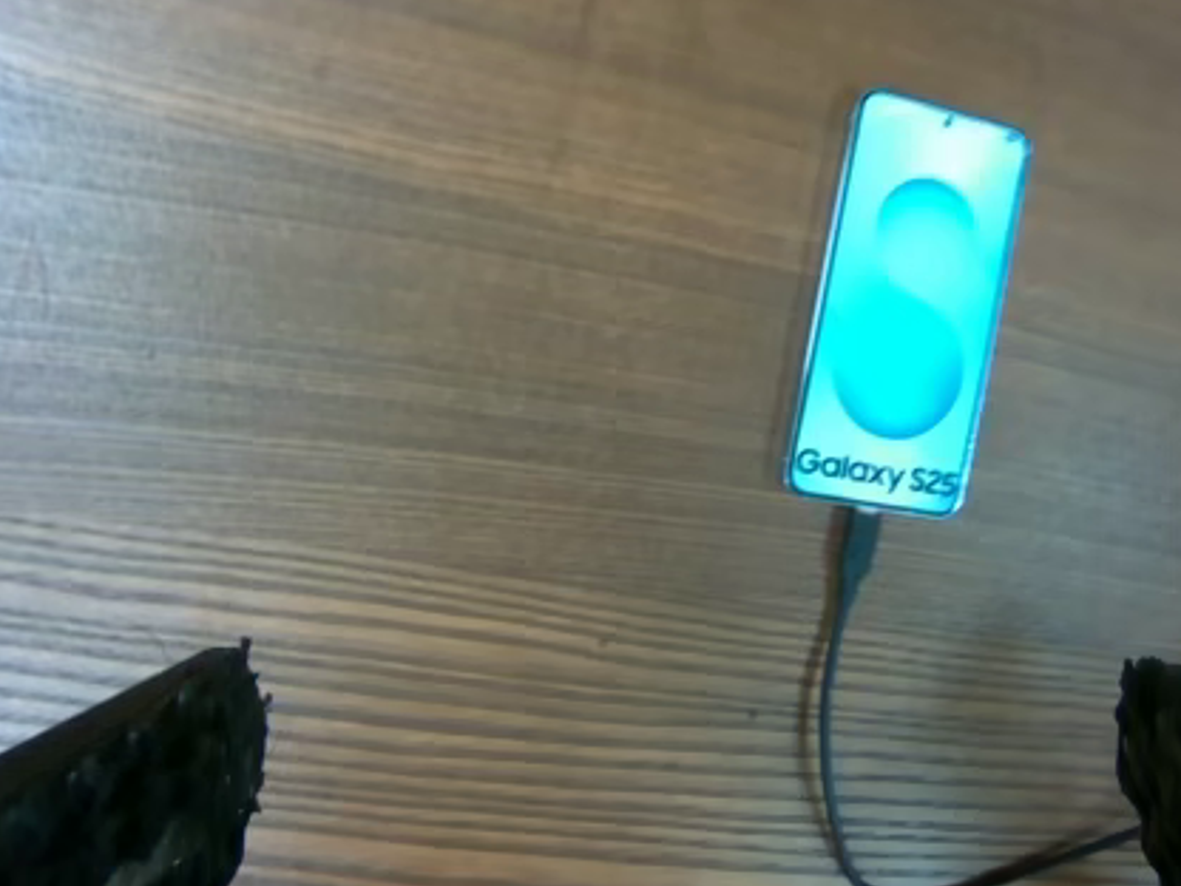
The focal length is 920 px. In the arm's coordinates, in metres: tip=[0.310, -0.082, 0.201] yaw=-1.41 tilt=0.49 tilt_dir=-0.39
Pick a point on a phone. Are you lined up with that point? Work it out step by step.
Phone: at (938, 163)
Spot straight below the gripper: (527, 451)
Gap right in the picture ≈ 0.144 m
Gap up in the picture ≈ 0.103 m
Picture right, in the arm's axes = (cos(yaw), sin(yaw)) = (cos(-1.41), sin(-1.41)) = (0.160, -0.987)
Picture up, in the arm's axes = (-sin(yaw), cos(yaw)) = (0.987, 0.160)
Move = gap right · picture right + gap up · picture up = 0.144 · (0.160, -0.987) + 0.103 · (0.987, 0.160) = (0.125, -0.126) m
New position = tip + move = (0.310, -0.082) + (0.125, -0.126) = (0.435, -0.208) m
Length of the move = √(0.125² + (-0.126)²) = 0.177 m
Lined up (within 0.02 m)? 0.177 ≥ 0.02, so no
